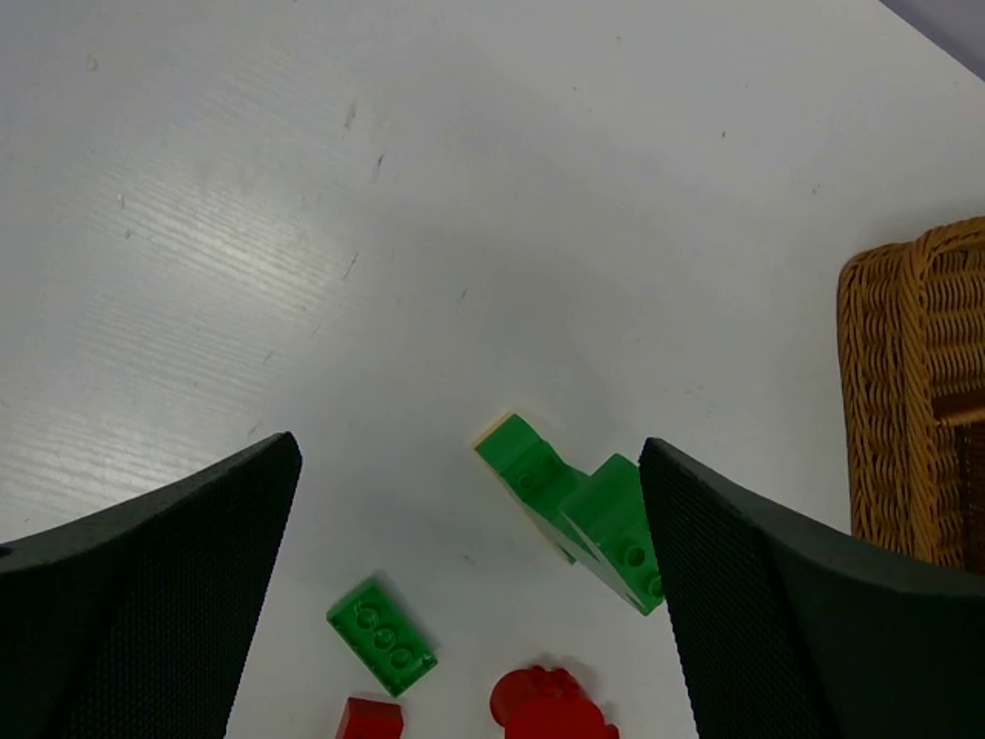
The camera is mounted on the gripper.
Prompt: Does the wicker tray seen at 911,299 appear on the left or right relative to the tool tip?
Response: I'd say right.

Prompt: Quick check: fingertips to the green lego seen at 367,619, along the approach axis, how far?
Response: That'd be 2.4 centimeters.

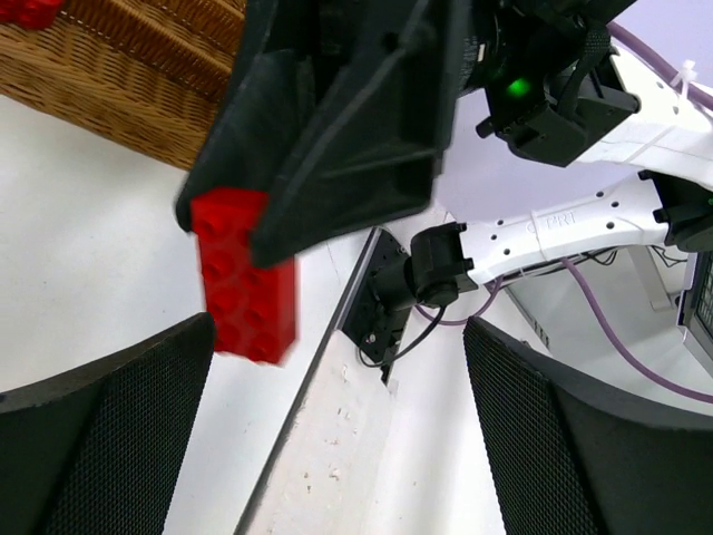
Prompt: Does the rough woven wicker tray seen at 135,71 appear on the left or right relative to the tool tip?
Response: I'd say left.

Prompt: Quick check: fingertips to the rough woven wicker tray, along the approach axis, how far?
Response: That'd be 33.3 centimeters.

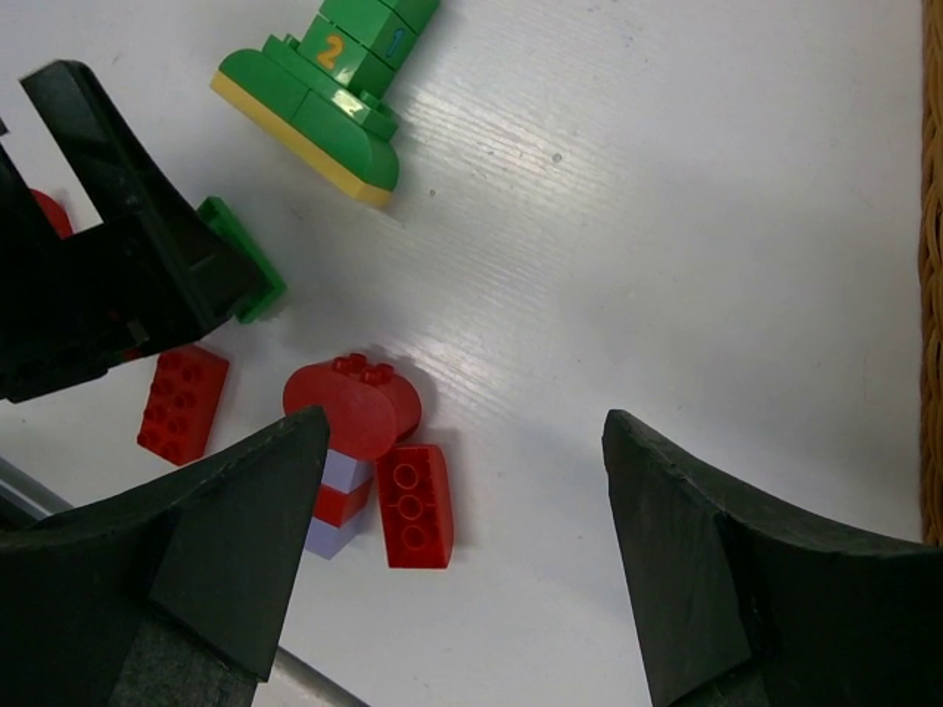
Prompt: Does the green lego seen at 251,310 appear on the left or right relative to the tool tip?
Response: I'd say left.

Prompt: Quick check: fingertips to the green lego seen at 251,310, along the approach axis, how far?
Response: That'd be 11.6 centimeters.

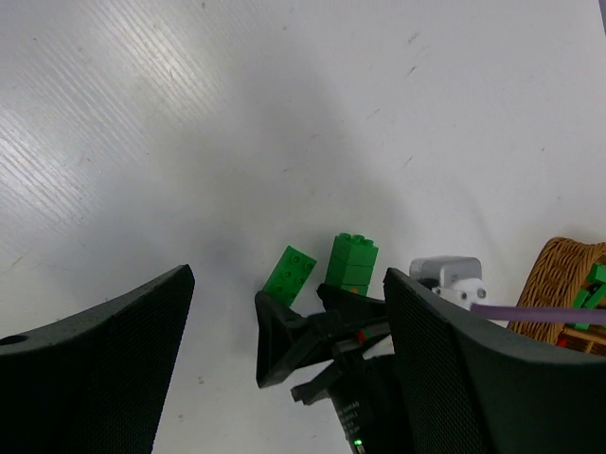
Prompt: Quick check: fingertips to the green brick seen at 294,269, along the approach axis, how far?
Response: That'd be 11.0 centimeters.

